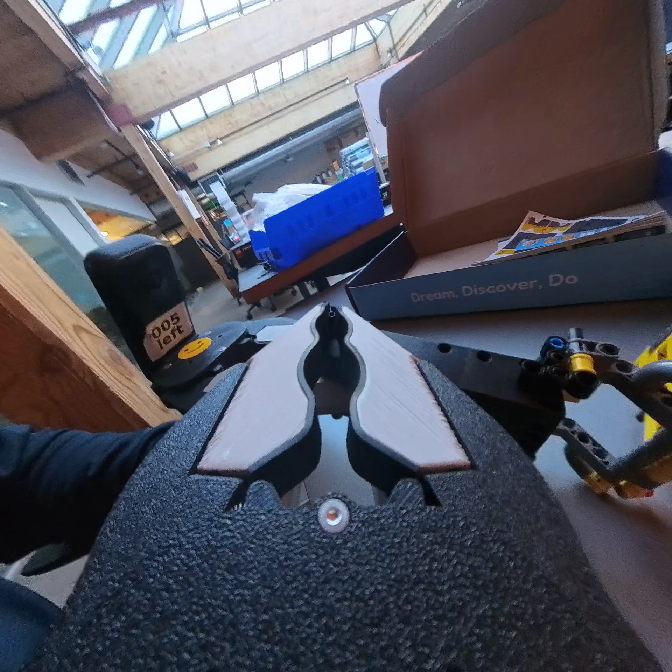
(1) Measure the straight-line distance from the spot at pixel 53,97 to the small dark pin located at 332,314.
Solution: 5.593 meters
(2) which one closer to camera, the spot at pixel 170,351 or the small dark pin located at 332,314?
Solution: the small dark pin located at 332,314
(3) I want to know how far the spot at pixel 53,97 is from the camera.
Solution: 3.442 meters
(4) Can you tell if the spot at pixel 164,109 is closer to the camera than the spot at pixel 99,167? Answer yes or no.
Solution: yes
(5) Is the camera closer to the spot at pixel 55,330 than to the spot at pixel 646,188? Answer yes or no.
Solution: no
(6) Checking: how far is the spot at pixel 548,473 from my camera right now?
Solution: 0.158 meters
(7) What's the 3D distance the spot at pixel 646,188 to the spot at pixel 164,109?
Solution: 5.443 meters
